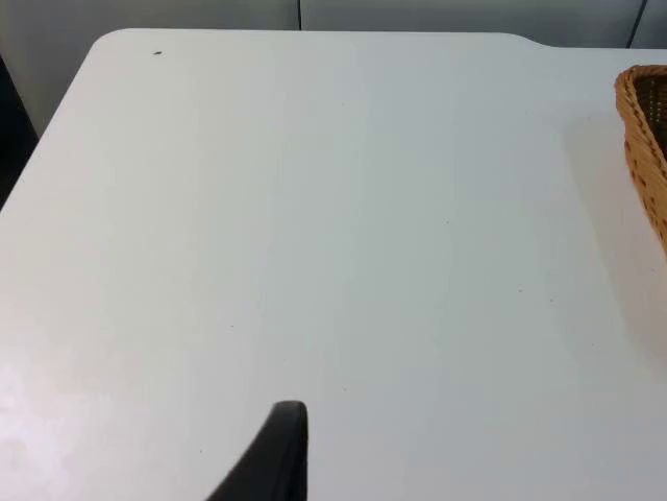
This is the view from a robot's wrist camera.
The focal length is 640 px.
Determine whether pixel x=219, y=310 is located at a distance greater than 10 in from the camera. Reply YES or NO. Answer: YES
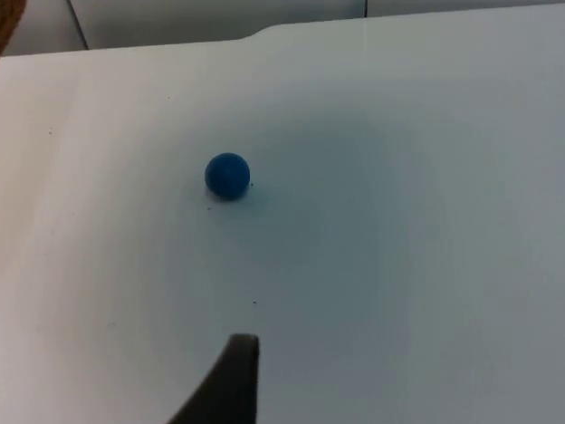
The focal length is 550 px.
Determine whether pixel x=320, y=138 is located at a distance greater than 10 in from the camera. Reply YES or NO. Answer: YES
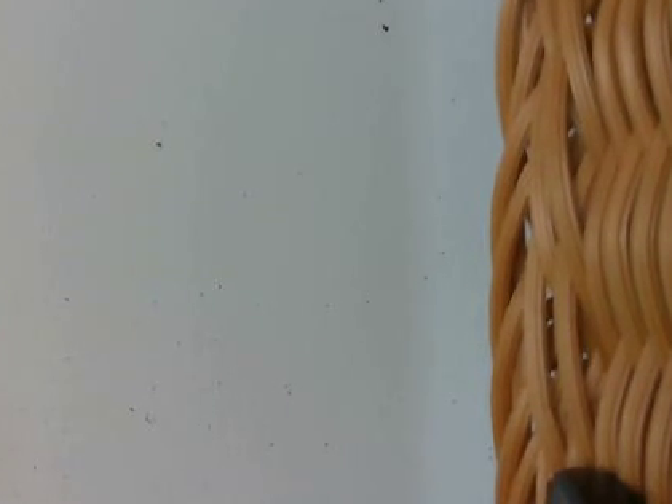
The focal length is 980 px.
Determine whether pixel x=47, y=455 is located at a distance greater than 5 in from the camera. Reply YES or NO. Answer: YES
